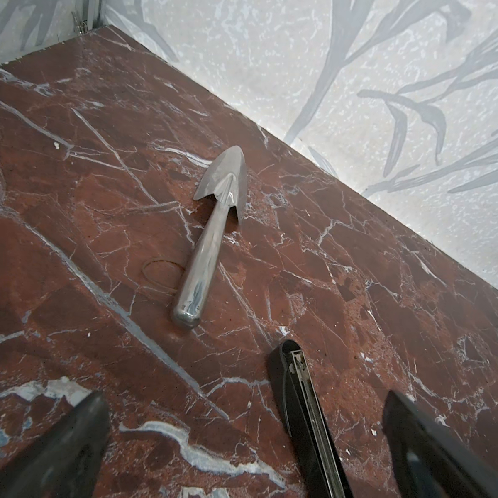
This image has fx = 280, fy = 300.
delta to the marble at (23, 211) (gripper frame) ... Left by 17.4 centimeters / up by 1.2 centimeters / forward by 15.2 centimeters.
planar fingertip move to the trowel at (223, 182) ... Left by 2.2 centimeters / up by 0.4 centimeters.
jaw tips to the trowel at (223, 182) forward along the gripper's axis ... 26.5 centimeters.
